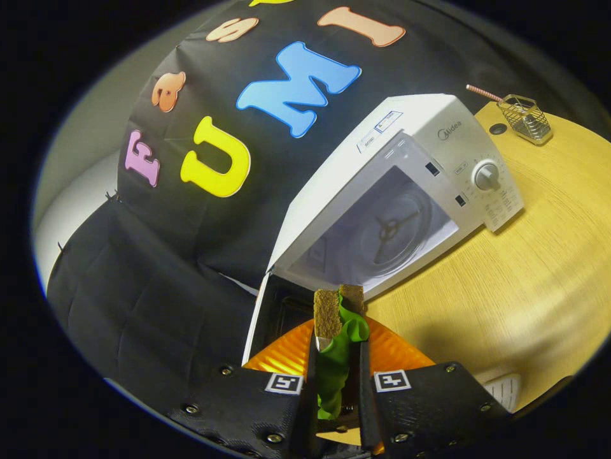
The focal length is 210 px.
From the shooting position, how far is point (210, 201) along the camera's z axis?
2.718 feet

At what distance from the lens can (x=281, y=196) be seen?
0.77 metres

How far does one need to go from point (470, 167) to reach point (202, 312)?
111.3cm

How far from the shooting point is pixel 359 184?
0.23 m

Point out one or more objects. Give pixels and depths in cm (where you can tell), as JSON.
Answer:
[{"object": "microwave", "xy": [435, 146], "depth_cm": 16.8}, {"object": "worktop", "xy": [549, 255]}, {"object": "green food", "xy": [336, 363], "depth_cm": 8.4}, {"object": "ribbed orange plate", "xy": [393, 357], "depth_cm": 7.6}]

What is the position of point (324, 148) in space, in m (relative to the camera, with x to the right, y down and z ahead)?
(0.052, -0.300, 0.629)

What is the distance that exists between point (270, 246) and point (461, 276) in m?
0.78

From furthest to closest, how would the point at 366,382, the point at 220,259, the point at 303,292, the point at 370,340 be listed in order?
the point at 220,259, the point at 303,292, the point at 370,340, the point at 366,382

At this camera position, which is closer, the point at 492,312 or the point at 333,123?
the point at 492,312

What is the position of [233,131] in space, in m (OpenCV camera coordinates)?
(-0.269, -0.395, 0.632)

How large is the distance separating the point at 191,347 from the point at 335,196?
3.152 ft

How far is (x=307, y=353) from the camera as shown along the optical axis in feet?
0.29

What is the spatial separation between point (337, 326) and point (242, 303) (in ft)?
3.49

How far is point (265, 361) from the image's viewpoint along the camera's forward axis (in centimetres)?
8.1

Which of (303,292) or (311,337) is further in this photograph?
(303,292)

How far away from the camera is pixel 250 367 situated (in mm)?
75

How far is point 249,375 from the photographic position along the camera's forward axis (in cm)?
6.3

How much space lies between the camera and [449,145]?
0.16 m
